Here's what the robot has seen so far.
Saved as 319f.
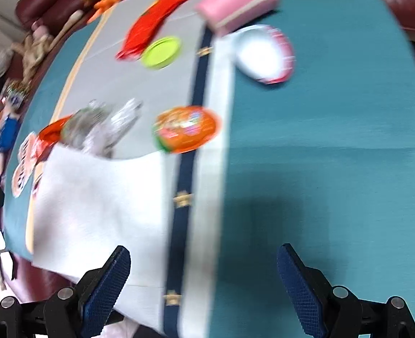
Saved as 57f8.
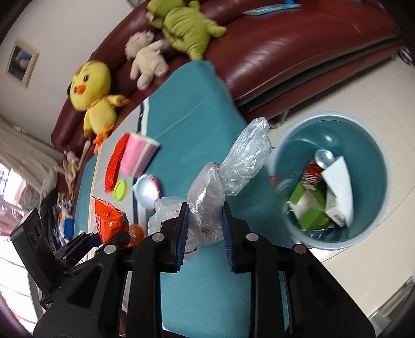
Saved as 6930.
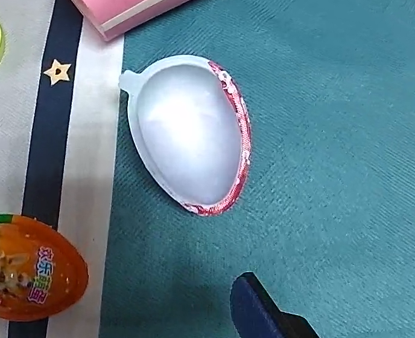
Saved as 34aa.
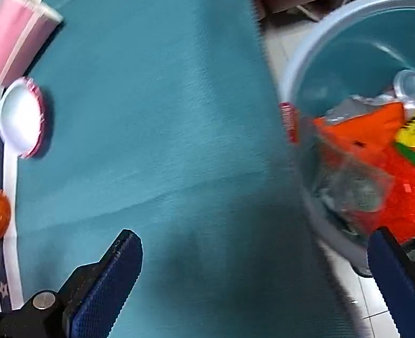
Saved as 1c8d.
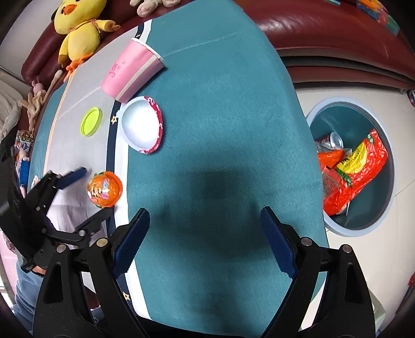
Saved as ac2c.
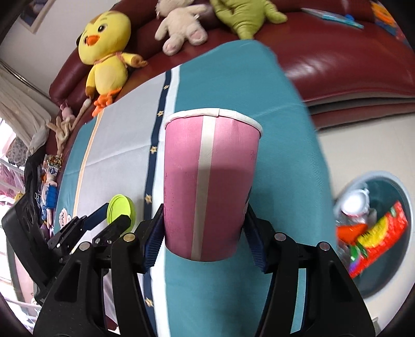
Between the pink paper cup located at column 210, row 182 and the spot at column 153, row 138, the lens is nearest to the pink paper cup located at column 210, row 182.
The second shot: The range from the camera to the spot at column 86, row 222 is 49 centimetres.
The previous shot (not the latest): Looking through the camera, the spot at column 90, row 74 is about 29 centimetres away.
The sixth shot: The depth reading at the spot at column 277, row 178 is 17 centimetres.
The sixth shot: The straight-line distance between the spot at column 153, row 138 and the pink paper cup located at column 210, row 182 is 24 centimetres.
